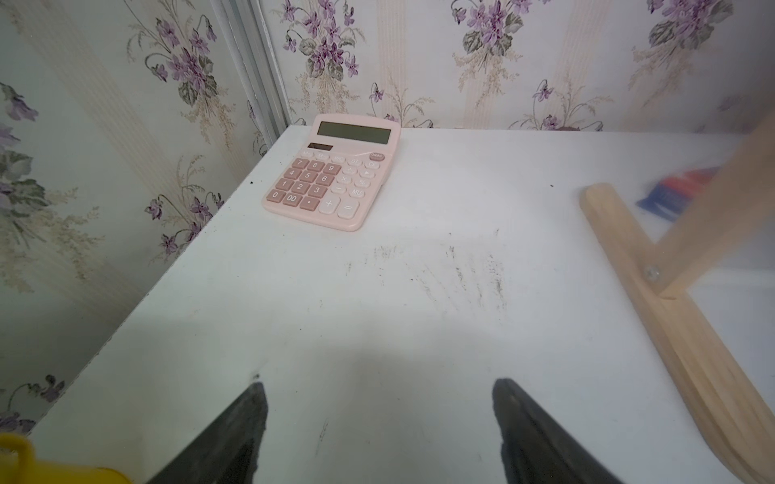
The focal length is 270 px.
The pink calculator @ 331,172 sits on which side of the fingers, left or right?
With the gripper as reference, the pink calculator @ 331,172 sits to the left.

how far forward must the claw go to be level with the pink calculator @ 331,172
For the fingertips to be even with the pink calculator @ 331,172, the arm must advance 9.5 inches.

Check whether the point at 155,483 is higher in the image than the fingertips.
No.

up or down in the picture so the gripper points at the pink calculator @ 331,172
For the fingers to point right at the pink calculator @ 331,172, the wrist-cam view says move up.

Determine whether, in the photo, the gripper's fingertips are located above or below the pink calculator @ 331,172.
The gripper's fingertips appear below the pink calculator @ 331,172 in the photo.

